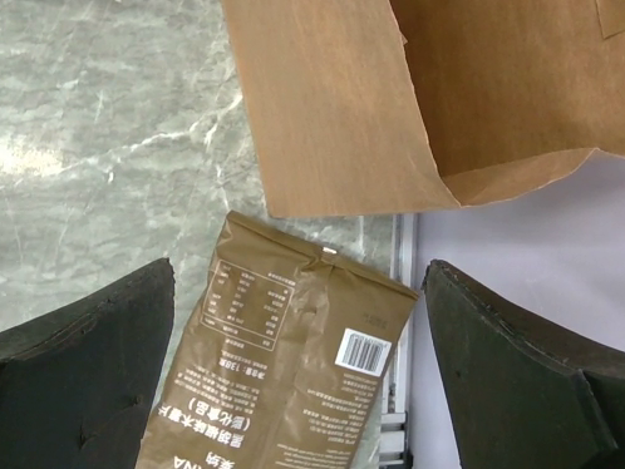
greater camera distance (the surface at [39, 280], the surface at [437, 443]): surface at [437, 443]
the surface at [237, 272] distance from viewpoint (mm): 427
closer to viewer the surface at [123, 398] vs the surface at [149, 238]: surface at [123, 398]
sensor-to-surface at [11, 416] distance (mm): 73
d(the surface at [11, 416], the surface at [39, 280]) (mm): 384
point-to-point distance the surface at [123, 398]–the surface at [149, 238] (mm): 333
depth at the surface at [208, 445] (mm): 414
